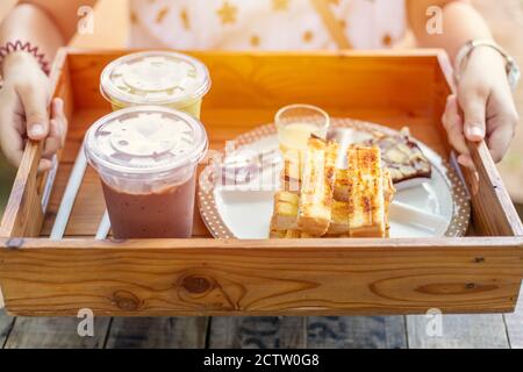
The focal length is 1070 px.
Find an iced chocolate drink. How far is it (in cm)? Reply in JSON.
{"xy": [148, 170], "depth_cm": 83.3}
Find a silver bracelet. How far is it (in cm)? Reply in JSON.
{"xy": [489, 44], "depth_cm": 104.5}
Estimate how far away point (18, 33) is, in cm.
105.2
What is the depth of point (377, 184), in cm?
89.7
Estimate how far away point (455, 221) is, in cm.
94.0
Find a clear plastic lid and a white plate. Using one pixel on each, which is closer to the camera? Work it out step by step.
Clear plastic lid: at (145, 141), depth ≈ 85.9 cm
White plate: at (406, 209), depth ≈ 95.1 cm
Compare the depths: 85.9 < 95.1
Answer: clear plastic lid
